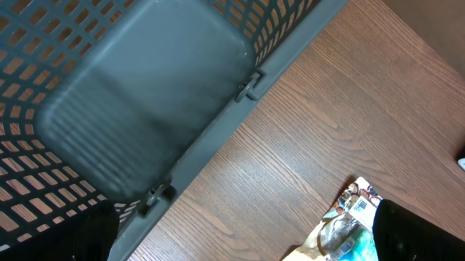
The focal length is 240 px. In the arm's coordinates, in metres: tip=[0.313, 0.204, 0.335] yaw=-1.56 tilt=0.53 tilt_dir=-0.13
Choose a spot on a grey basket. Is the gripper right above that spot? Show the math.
Grey basket: at (113, 138)
Where the gripper would land: (217, 162)
Gap right in the image ≈ -0.175 m
Gap up in the image ≈ 0.041 m
Image right, in the arm's axes = (cos(yaw), sin(yaw)) = (cos(-1.56), sin(-1.56)) = (0.011, -1.000)
Image up, in the arm's axes = (-sin(yaw), cos(yaw)) = (1.000, 0.011)
Move = gap right × image right + gap up × image up = -0.175 × (0.011, -1.000) + 0.041 × (1.000, 0.011) = (0.039, 0.175) m
Target = tip + move = (0.313, 0.204) + (0.039, 0.175) = (0.352, 0.379) m
Length of the move = √(0.039² + 0.175²) = 0.179 m
Lined up (within 0.02 m)? 0.179 ≥ 0.02, so no
